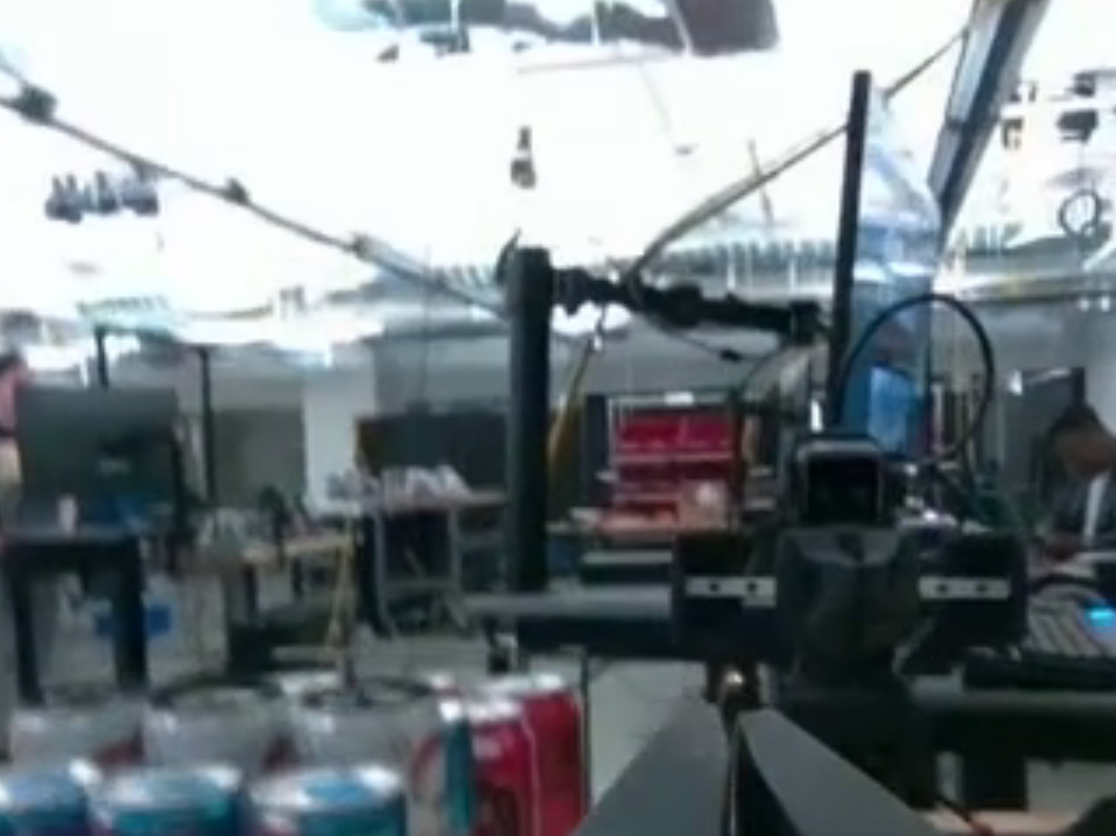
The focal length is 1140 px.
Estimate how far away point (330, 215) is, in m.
5.100
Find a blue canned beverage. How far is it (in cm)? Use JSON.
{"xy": [22, 809], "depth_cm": 38.3}
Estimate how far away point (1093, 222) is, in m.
4.617
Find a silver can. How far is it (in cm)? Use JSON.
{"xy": [215, 725], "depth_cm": 42.9}
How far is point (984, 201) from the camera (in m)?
4.690
